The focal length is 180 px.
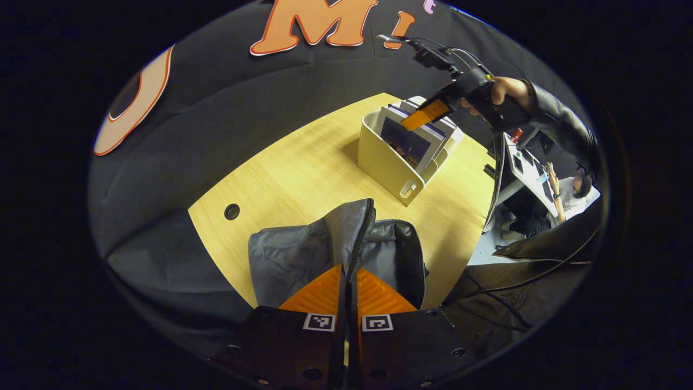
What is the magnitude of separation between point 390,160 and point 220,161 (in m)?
0.524

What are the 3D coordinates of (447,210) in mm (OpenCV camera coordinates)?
(339, 42, 503)

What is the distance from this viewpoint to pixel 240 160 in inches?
20.66

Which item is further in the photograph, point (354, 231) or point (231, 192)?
point (231, 192)

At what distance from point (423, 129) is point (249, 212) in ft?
1.717

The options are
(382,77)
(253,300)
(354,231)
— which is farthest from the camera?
(382,77)

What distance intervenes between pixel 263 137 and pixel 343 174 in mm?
327

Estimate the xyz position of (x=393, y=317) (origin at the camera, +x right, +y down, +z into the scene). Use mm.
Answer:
(24, 66, 64)

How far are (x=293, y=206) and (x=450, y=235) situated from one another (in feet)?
1.599

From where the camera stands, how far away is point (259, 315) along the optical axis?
0.198 feet

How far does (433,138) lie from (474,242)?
41.7cm

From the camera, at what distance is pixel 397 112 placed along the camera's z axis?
345mm

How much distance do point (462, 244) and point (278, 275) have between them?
537 millimetres

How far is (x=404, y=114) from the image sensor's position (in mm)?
344

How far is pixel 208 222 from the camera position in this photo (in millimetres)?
432

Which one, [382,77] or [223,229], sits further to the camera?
[382,77]

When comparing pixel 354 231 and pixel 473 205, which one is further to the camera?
pixel 473 205

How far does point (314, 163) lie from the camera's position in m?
0.564

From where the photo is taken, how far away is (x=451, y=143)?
0.472 metres

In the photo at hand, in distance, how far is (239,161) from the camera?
0.524 metres

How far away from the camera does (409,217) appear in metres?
0.484

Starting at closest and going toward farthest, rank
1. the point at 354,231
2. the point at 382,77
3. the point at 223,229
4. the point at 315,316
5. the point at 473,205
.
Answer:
the point at 315,316
the point at 354,231
the point at 223,229
the point at 473,205
the point at 382,77

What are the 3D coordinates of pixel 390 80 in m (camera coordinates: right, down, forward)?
(0.254, -0.770, 0.738)
